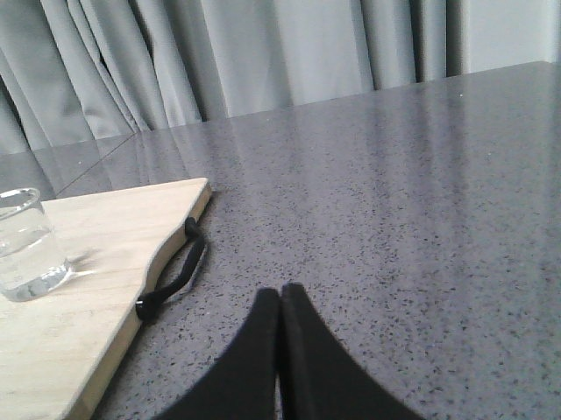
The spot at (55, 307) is 0.019 metres above the work surface.
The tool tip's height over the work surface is 0.084 metres.
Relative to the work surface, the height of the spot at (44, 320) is 0.019 metres.
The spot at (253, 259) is 0.000 metres above the work surface.
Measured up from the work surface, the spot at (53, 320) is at 0.019 metres.
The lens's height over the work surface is 0.161 metres.
